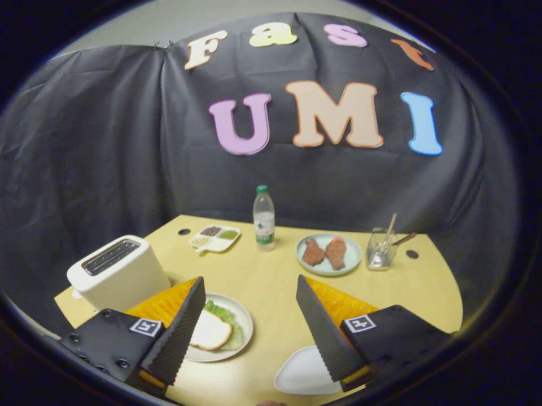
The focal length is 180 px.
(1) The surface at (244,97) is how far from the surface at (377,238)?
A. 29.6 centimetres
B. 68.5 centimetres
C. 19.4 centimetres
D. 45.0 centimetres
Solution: B
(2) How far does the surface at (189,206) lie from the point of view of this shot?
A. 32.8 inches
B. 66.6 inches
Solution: A
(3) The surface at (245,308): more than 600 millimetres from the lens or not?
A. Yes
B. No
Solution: B
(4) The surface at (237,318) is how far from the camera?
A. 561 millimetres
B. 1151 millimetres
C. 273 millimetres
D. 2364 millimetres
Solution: C
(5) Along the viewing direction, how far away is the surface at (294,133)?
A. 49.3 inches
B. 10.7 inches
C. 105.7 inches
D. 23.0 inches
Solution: D
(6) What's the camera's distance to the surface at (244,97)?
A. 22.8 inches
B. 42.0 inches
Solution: A
